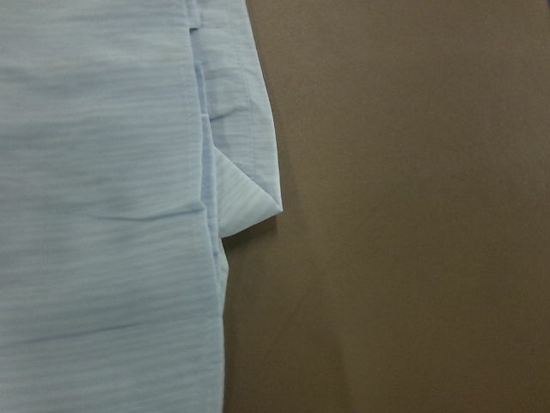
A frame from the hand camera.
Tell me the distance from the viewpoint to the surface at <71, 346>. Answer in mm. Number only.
189
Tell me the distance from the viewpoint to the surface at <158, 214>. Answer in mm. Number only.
209
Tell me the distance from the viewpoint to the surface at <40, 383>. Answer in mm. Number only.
183
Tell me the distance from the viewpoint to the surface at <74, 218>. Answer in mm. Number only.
205
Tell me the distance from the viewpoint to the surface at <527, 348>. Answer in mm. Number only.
216
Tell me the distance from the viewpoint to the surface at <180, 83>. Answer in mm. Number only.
237
